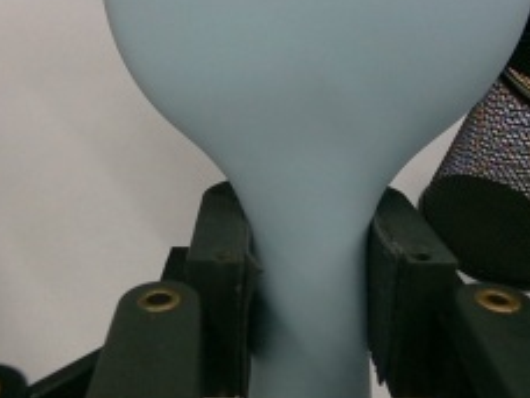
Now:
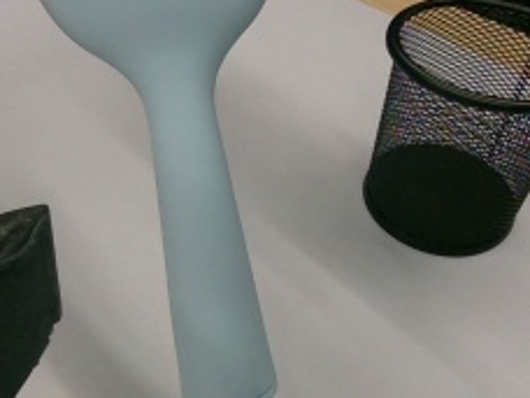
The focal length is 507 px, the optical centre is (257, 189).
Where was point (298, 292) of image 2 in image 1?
hidden
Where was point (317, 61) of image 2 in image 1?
hidden
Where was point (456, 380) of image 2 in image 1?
out of view
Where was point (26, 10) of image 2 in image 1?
out of view
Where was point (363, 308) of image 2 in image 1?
hidden
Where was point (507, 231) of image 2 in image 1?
out of view
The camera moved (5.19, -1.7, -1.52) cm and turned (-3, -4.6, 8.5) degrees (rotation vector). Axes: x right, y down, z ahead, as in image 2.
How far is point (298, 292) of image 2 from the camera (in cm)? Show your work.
In image 1: hidden, so can't triangulate
Depth ≈ 24.5 cm
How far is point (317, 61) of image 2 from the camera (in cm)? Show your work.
In image 1: hidden, so can't triangulate
Depth ≈ 38.6 cm
